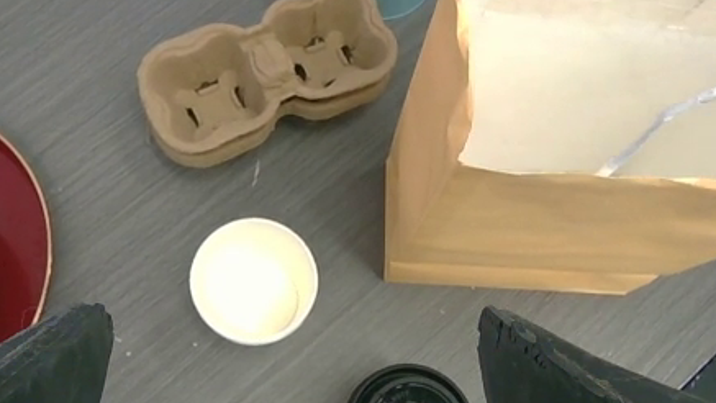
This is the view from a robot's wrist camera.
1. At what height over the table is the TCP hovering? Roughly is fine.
I'd estimate 394mm.
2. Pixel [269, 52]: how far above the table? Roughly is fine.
Its height is 78mm.
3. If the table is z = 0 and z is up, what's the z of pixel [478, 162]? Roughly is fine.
Its height is 267mm.
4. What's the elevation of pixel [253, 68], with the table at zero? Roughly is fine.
It's 72mm up.
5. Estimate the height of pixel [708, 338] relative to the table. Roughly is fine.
It's 0mm up.
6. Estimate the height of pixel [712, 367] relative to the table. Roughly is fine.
It's 0mm up.
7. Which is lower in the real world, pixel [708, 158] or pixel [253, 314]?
Pixel [253, 314] is lower.
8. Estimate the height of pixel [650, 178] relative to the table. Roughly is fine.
It's 259mm up.
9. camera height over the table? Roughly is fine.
The camera is at 543mm.
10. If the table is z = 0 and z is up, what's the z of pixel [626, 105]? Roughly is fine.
It's 258mm up.
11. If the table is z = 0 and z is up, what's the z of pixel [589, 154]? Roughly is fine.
It's 262mm up.
